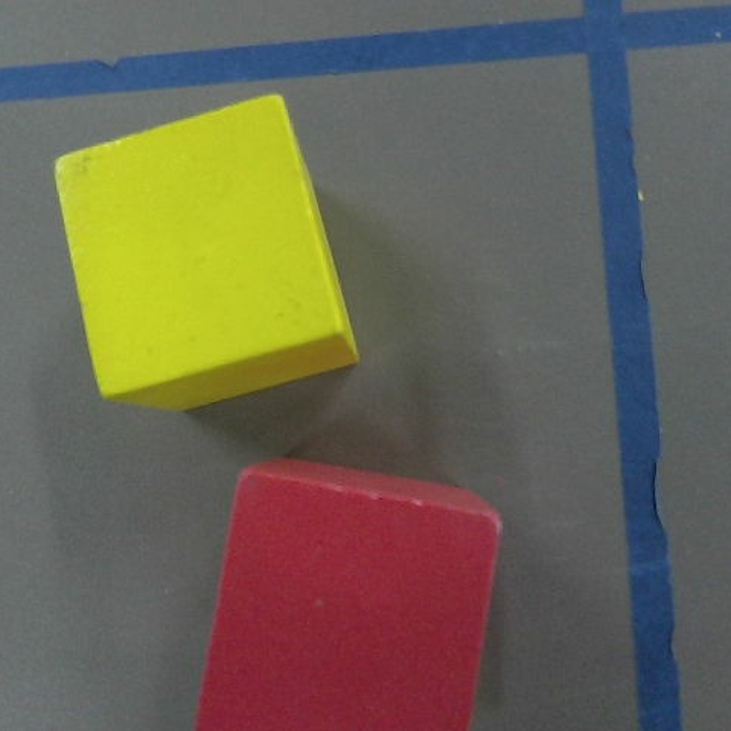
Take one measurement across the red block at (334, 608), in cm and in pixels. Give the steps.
Actual size ≈ 5.0 cm
Opposite edges: (220, 590), (483, 633)
Size in pixels = √((483 - 220)² + (633 - 590)²) = 266 px
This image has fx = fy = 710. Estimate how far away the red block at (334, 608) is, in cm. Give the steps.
Distance = focal length × actual size / size in pixels = 710 × 5.0 / 266 = 13.3 cm
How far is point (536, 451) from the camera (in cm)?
18.0
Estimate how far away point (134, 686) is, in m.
0.18
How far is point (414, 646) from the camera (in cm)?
13.2
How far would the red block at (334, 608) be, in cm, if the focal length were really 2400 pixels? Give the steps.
Distance = focal length × actual size / size in pixels = 2400 × 5.0 / 266 = 45.1 cm
